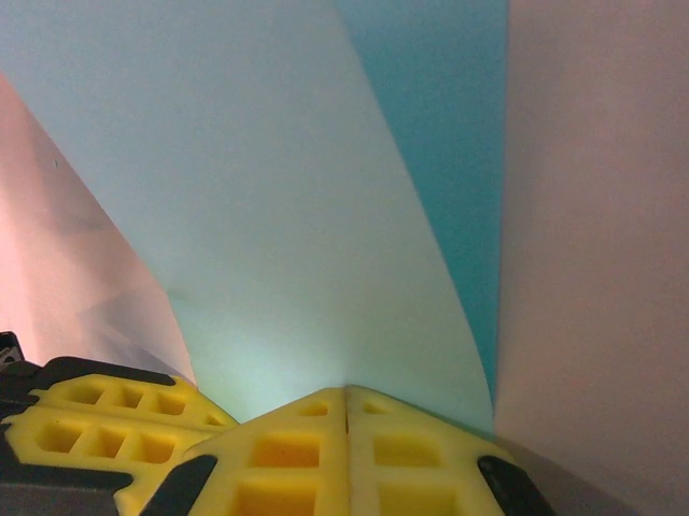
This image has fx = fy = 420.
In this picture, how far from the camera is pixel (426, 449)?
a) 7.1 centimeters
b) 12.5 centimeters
a)
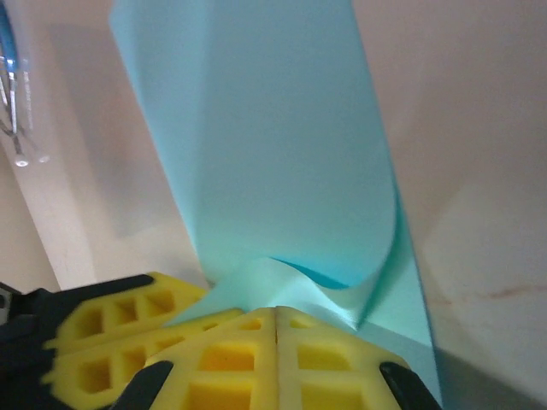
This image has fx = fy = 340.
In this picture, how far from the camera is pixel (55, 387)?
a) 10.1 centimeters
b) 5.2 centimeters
a)
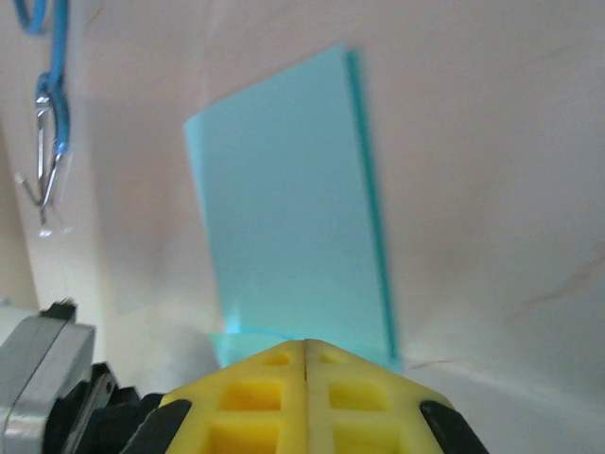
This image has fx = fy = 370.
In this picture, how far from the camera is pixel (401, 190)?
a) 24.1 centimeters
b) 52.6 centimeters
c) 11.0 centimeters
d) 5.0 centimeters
c)
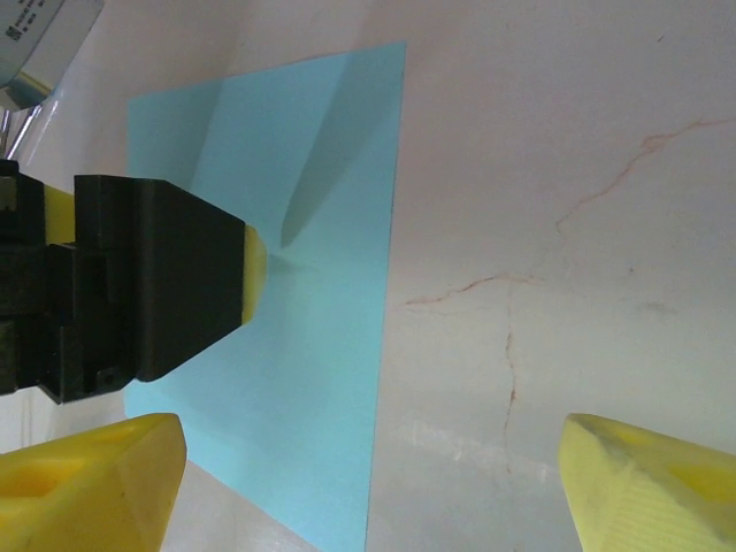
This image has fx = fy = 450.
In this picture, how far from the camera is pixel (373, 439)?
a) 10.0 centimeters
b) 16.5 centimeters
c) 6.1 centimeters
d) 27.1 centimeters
b)
